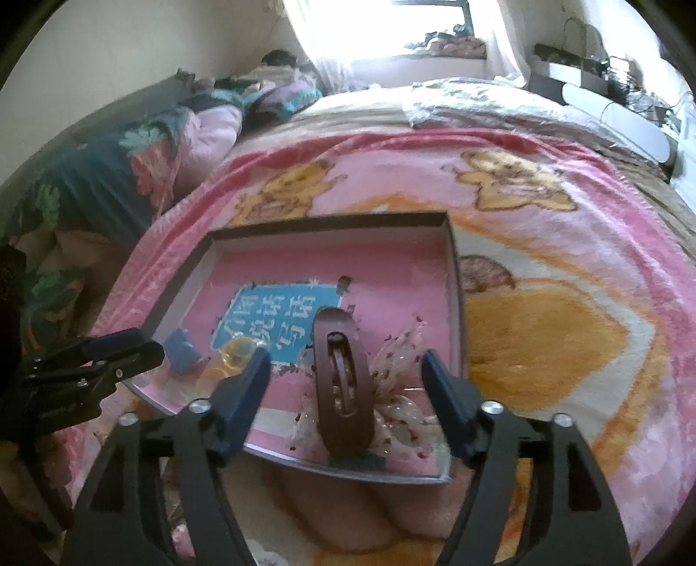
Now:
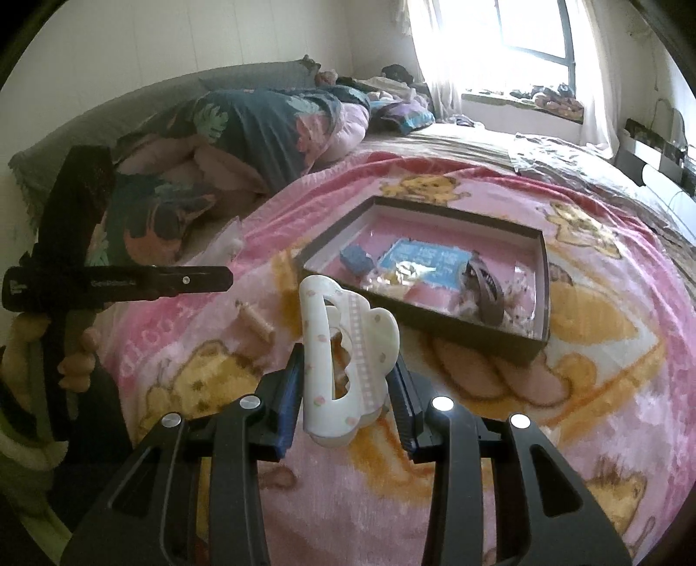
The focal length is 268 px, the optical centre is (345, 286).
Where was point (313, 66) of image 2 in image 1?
[187, 77]
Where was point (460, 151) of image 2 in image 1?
[346, 120]
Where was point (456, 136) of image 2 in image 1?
[342, 105]
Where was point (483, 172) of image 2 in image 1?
[366, 140]
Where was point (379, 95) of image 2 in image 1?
[259, 86]
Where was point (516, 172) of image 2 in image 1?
[411, 127]
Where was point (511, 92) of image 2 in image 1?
[404, 46]
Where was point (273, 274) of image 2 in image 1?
hidden
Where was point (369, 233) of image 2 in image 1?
[209, 286]
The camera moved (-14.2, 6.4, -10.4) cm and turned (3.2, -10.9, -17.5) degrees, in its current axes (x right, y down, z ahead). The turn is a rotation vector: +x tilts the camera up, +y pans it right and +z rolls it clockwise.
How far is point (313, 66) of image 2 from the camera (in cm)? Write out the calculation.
Match in image 1: (187, 77)
Lens distortion: too large to triangulate
Depth ≈ 157.3 cm
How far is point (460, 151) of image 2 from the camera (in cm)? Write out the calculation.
Match in image 1: (346, 120)
Lens distortion: too large to triangulate
Depth ≈ 84.0 cm
